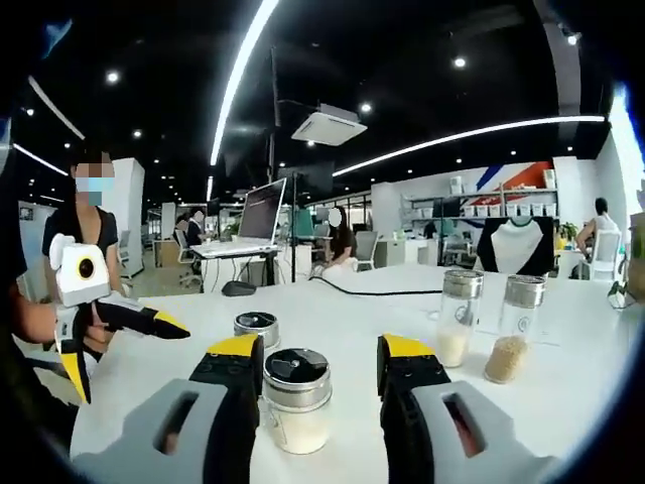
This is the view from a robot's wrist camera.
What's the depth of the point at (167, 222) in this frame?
About 503.7 centimetres
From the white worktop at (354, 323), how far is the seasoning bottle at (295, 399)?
About 29.8 centimetres
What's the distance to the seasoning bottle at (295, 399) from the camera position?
About 9.8 centimetres
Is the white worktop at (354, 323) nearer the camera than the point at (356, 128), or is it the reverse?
The white worktop at (354, 323)
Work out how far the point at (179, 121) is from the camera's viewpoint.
About 268.9 centimetres
